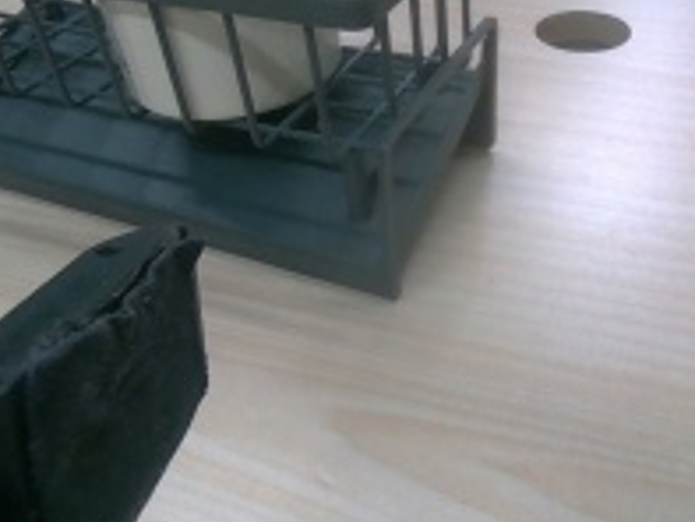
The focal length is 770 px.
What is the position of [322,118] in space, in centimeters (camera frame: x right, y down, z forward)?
(-0.7, -4.3, 23.3)

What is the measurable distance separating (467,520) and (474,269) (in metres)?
0.092

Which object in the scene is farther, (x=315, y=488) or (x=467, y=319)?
(x=467, y=319)

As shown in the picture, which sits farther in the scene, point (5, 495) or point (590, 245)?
point (590, 245)

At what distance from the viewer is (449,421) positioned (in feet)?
0.723

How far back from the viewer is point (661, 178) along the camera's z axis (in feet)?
0.943

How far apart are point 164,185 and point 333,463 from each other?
0.131 meters

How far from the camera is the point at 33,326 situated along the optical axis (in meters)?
0.074

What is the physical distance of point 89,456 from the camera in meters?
0.075

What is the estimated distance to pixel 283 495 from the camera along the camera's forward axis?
0.212 metres

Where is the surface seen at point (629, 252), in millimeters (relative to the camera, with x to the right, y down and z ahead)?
(99, -3, 259)

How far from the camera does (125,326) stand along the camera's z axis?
3.09 inches

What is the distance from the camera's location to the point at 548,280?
0.837 feet

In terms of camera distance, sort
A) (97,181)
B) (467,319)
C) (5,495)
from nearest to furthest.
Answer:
1. (5,495)
2. (467,319)
3. (97,181)

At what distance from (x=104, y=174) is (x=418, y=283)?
0.429 feet

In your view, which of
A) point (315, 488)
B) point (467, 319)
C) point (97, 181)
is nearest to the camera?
point (315, 488)

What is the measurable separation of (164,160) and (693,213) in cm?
20.2

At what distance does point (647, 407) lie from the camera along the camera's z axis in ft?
0.700

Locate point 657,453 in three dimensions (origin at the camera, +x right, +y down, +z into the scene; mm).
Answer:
(85, 52, 203)

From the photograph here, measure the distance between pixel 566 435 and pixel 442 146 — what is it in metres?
0.109

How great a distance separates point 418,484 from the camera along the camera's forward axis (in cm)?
20.8

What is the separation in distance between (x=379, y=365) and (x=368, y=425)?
21 millimetres
